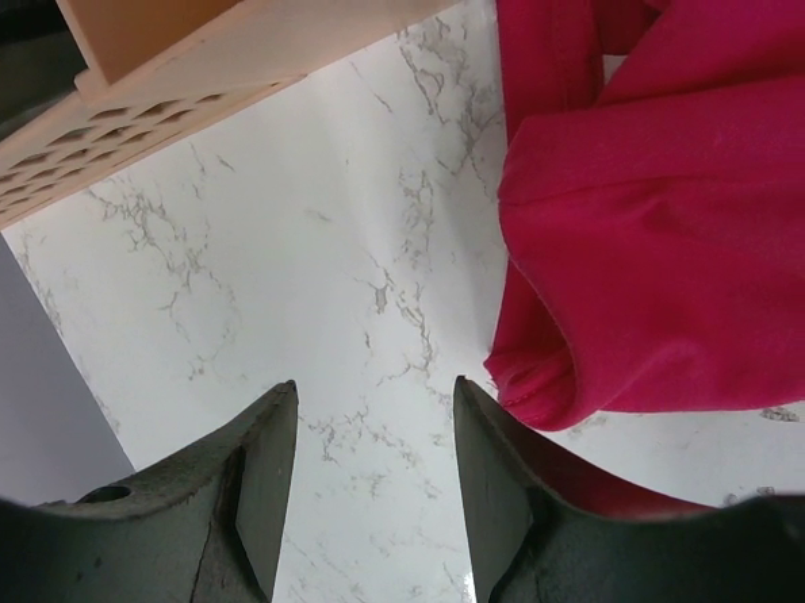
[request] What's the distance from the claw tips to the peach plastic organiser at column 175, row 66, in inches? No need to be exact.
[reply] 4
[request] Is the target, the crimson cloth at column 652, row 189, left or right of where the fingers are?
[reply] right
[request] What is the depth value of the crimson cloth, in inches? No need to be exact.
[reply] 5
